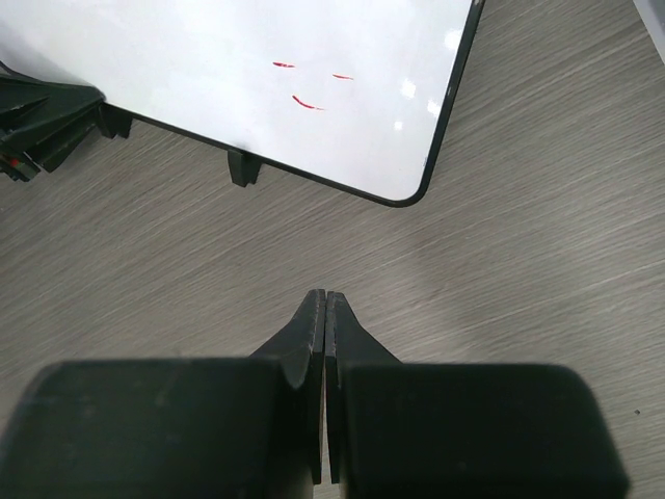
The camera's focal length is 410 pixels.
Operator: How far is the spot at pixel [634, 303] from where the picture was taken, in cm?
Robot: Approx. 26.9 cm.
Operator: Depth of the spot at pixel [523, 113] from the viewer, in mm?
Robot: Approx. 281 mm.
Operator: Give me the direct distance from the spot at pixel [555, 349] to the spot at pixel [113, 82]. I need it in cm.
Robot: Approx. 39.9 cm.
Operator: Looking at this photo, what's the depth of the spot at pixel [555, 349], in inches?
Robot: Approx. 11.2 in.
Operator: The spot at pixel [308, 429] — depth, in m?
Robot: Approx. 0.059 m.
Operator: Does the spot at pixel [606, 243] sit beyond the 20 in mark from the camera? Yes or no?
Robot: No.
